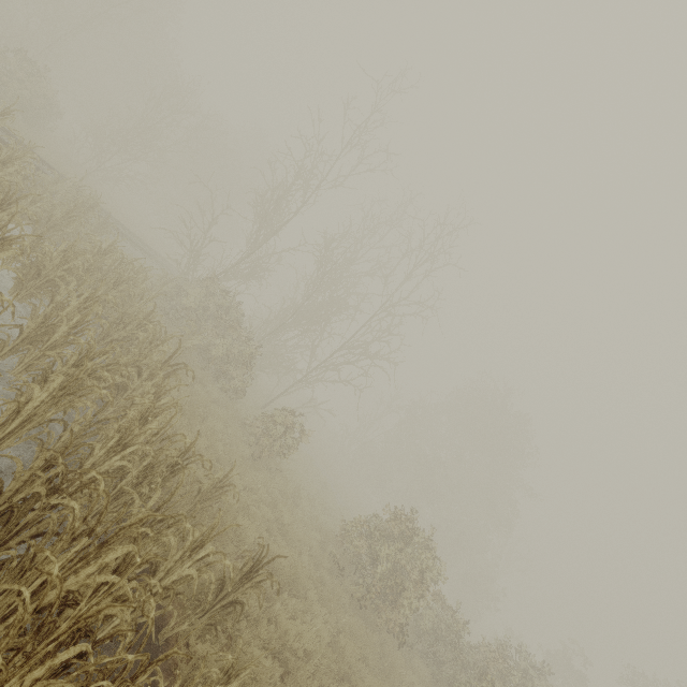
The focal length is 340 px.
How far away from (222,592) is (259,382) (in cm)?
2162

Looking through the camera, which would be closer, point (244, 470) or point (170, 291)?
point (244, 470)

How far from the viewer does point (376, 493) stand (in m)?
32.9

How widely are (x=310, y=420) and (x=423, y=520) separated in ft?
51.0

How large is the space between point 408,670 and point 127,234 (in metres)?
23.3

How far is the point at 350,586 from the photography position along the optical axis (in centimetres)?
1082

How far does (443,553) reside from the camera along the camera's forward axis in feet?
100

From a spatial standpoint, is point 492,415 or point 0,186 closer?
point 0,186

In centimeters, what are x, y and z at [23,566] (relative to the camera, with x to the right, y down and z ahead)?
(-286, 199, 306)

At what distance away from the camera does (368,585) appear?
11.2 metres

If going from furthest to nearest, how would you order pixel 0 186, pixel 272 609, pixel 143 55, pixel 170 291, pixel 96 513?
pixel 143 55 → pixel 170 291 → pixel 0 186 → pixel 272 609 → pixel 96 513

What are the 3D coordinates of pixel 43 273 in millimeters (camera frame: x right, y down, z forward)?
(-6298, -1476, 7211)

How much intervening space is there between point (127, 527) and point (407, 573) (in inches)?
467

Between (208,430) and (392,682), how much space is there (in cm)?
831

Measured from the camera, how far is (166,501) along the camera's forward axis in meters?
4.11

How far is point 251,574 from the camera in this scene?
5051mm

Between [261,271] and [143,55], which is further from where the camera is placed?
[143,55]

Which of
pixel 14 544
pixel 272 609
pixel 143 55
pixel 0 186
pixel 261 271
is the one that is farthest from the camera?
pixel 143 55

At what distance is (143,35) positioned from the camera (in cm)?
3064

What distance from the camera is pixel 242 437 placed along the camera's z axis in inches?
496
